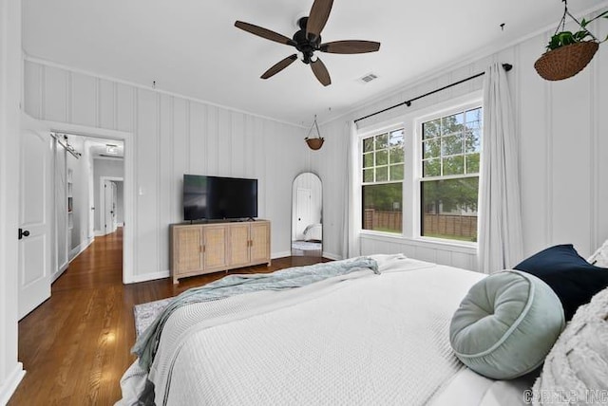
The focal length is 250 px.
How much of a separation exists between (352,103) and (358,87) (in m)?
0.62

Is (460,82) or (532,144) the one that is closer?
(532,144)

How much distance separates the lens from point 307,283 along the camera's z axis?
1599 millimetres

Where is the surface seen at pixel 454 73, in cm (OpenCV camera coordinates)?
(188, -162, 311)

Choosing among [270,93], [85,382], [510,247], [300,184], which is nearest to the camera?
[85,382]

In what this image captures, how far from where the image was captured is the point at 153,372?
1.20m

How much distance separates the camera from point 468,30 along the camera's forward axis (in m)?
2.48

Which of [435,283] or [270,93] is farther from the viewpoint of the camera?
[270,93]

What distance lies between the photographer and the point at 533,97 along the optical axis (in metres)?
2.49

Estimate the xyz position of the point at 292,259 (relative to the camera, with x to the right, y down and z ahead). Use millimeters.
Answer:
(-239, 1136, 5012)

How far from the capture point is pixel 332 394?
68cm

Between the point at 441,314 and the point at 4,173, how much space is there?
2.56 m

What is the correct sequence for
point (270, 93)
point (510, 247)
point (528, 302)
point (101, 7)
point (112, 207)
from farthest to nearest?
point (112, 207), point (270, 93), point (510, 247), point (101, 7), point (528, 302)

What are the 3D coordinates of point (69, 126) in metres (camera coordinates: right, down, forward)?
(-2.98, -0.97, 3.17)

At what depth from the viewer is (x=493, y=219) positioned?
2.65 meters

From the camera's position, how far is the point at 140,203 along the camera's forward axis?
3.66 metres

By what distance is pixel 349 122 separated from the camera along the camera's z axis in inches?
177

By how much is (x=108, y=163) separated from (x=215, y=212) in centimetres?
709

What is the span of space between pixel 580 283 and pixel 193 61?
370 centimetres

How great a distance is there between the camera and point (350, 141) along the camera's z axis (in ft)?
14.6

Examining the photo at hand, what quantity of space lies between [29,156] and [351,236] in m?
4.28

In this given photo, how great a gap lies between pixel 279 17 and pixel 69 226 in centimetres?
576

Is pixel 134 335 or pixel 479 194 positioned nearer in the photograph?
pixel 134 335
